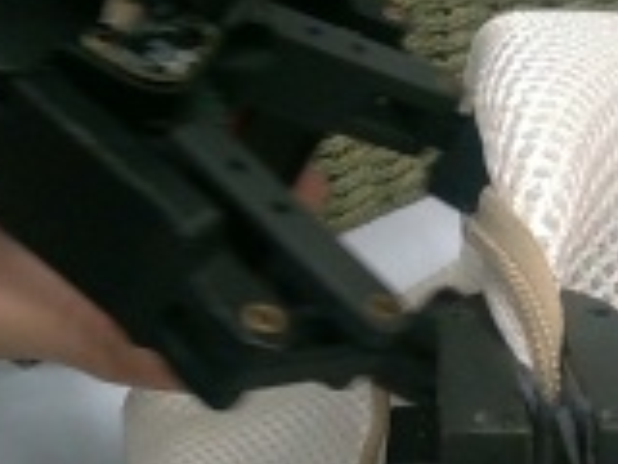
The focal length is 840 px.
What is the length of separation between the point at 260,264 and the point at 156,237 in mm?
17

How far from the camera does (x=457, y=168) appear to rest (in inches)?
7.42

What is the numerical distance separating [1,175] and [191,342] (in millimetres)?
38

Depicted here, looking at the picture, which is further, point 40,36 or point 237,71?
point 237,71

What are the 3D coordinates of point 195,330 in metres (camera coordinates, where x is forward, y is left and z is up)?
(0.135, 0.017, -0.016)

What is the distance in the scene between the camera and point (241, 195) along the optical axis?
138mm

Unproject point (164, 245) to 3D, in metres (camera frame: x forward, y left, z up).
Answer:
(0.130, 0.021, -0.002)

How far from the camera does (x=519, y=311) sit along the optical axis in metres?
0.10

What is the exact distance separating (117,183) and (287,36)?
0.06 meters

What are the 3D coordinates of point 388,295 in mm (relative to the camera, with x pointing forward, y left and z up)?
(139, -14, -11)

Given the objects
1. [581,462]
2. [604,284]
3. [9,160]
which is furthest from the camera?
[604,284]

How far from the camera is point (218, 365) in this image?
0.434 ft

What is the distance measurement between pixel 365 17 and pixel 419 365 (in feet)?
0.30

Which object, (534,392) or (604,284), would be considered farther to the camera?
(604,284)

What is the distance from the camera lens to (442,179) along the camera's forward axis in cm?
19.4

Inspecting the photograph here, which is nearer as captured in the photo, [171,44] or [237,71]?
[171,44]

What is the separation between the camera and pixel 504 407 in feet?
0.27

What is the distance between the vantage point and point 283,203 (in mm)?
142

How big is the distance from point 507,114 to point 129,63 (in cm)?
7.0

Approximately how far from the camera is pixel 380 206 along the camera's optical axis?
0.36m

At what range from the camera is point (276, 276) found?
138 mm

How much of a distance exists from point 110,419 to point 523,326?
23.6 centimetres

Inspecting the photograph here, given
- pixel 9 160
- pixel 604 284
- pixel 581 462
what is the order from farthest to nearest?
1. pixel 604 284
2. pixel 9 160
3. pixel 581 462
